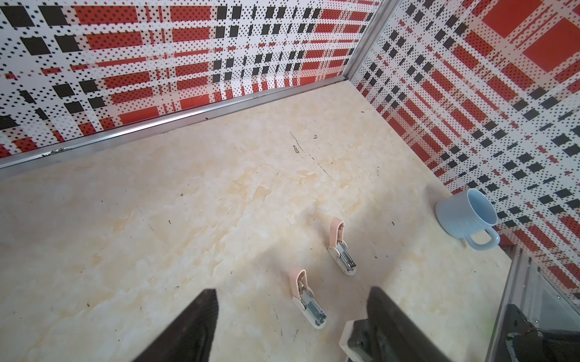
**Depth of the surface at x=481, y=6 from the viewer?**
19.6 in

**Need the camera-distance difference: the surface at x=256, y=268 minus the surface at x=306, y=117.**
-8.7 in

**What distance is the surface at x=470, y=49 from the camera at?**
21.3 in

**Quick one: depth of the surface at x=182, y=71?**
16.8 in

